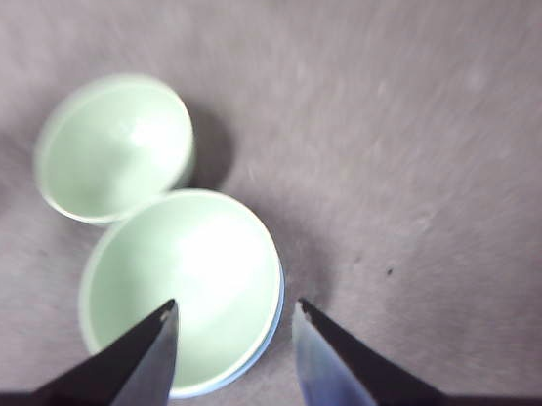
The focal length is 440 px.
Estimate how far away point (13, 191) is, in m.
0.436
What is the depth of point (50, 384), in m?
0.082
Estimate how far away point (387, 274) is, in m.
0.321
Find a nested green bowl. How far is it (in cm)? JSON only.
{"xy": [179, 285], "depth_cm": 35.1}
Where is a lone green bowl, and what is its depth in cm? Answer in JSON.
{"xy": [112, 146], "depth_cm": 41.0}
